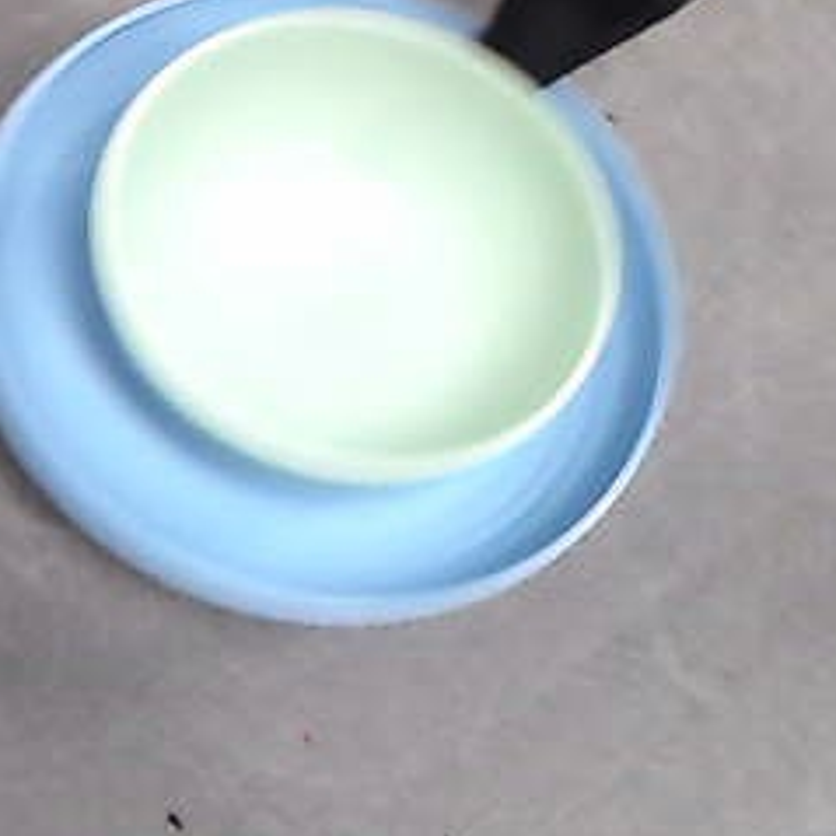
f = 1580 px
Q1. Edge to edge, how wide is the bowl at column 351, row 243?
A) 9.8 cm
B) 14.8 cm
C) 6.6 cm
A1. B

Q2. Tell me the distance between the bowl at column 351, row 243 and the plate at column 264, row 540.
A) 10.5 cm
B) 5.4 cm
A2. A

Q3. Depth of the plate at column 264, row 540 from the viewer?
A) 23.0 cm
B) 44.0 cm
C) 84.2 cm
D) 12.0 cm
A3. B

